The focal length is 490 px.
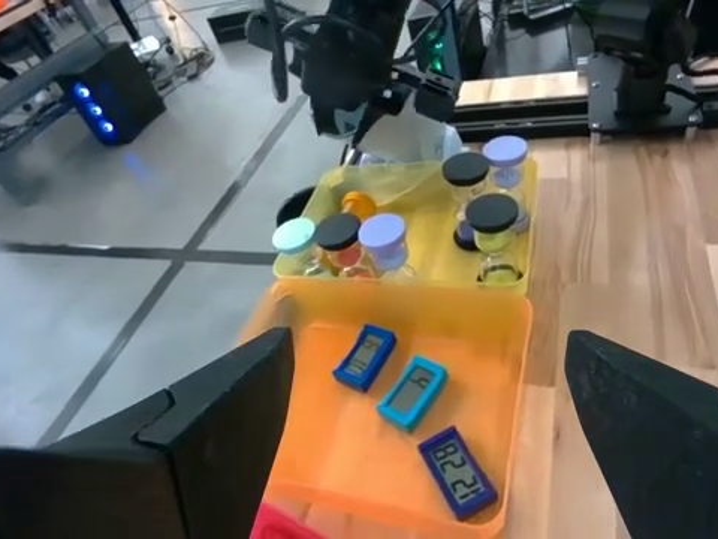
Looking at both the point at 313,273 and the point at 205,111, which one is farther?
the point at 205,111

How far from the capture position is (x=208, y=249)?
2.208 meters

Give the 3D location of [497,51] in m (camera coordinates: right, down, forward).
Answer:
(0.735, -1.154, 2.521)

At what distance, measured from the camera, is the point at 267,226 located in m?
2.199

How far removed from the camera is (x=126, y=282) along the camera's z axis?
7.264 ft

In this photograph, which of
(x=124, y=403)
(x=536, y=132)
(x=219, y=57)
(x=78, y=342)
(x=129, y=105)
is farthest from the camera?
(x=219, y=57)

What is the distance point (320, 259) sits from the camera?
0.494m

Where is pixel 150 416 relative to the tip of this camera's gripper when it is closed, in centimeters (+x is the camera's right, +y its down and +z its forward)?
(-4.7, 0.0, -4.0)

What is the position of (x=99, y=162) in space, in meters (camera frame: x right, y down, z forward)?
(-1.668, -0.690, 3.245)

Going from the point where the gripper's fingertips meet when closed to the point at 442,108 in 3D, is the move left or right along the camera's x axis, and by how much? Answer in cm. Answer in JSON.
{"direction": "right", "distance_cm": 5.2}

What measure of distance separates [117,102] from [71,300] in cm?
163.0

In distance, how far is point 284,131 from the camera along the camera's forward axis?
2.834 metres

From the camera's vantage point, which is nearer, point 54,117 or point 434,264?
point 434,264

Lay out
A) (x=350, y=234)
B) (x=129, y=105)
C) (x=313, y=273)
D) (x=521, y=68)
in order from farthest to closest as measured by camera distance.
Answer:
(x=129, y=105) > (x=521, y=68) > (x=313, y=273) > (x=350, y=234)

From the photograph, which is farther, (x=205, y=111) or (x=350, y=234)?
(x=205, y=111)

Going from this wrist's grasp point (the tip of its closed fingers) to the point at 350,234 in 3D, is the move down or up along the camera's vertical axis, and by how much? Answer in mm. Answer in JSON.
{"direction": "up", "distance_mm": 53}

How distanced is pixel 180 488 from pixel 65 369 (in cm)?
218.2

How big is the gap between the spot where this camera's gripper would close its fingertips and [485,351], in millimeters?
348

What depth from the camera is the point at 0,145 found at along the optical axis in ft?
10.231

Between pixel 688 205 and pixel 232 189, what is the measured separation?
2.287 meters

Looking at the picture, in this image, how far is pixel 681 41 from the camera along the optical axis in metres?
0.507

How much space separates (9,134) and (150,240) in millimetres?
1622

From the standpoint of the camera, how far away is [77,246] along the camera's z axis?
2572 mm

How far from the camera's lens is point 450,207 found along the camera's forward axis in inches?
23.37

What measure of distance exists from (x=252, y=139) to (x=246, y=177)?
0.411 m

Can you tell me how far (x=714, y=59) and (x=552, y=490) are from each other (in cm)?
64.3

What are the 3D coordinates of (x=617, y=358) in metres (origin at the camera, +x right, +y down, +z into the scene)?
(0.050, 0.017, 0.089)
